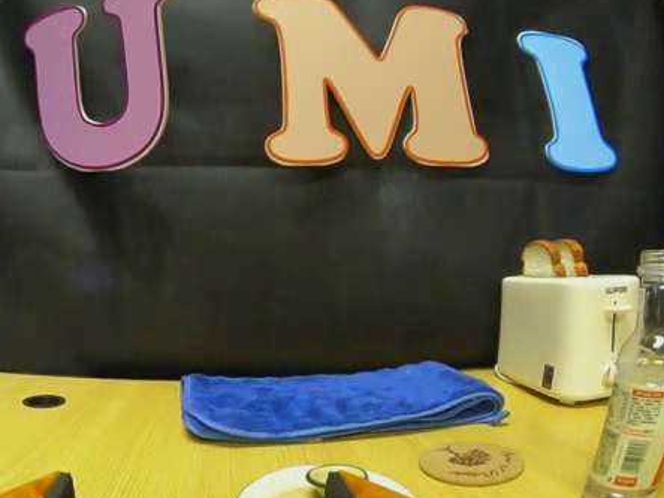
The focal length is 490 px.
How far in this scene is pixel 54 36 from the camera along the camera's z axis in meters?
0.554

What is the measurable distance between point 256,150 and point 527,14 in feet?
2.023

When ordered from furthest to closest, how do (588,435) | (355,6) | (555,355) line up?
(355,6) > (555,355) > (588,435)

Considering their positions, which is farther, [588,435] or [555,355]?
[555,355]

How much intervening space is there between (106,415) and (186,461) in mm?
159

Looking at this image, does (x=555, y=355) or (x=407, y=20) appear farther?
(x=407, y=20)

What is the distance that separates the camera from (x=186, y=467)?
32.9 centimetres

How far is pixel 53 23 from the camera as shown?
554 millimetres

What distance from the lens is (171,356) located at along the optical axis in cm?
60.3

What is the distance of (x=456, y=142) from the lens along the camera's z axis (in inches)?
26.94

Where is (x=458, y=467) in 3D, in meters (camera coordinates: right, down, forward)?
(0.110, 0.187, 0.333)

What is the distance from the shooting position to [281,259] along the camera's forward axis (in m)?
0.627

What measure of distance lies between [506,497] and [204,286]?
1.527 ft

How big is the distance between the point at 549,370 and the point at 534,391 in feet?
0.212

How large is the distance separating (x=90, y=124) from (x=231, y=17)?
0.272 meters

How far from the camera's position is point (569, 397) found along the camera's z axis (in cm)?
48.4

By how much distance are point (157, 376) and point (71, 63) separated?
525mm

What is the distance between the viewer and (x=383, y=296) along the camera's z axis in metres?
0.658

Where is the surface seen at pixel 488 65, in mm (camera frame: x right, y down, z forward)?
(277, -339, 718)

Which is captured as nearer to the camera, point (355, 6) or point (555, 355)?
point (555, 355)

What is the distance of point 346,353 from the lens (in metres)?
0.650

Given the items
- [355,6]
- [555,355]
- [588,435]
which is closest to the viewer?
[588,435]

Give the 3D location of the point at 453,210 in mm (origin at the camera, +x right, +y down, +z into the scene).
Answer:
(180, -64, 684)
